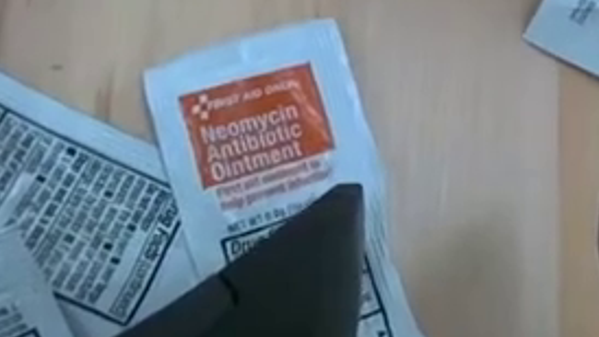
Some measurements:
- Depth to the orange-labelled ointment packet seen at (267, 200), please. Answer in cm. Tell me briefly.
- The distance between the lens and the orange-labelled ointment packet seen at (267, 200) is 11.5 centimeters.
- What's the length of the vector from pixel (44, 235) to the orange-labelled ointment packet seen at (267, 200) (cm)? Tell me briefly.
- The distance of pixel (44, 235) from the orange-labelled ointment packet seen at (267, 200) is about 3.2 centimeters.
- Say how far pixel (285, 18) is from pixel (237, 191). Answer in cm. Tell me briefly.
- Between pixel (285, 18) and pixel (237, 191), the distance is 3.1 centimeters.
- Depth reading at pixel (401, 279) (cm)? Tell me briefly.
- The distance between the lens and pixel (401, 279) is 12.1 centimeters.
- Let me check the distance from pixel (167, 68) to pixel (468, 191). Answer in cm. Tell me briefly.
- The segment joining pixel (167, 68) and pixel (468, 191) has a length of 5.6 centimeters.
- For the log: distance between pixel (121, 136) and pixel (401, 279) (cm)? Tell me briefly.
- In the real scene, pixel (121, 136) and pixel (401, 279) are separated by 5.0 centimeters, point to point.
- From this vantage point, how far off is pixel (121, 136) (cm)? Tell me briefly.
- From the lens, pixel (121, 136) is about 11.2 centimeters away.
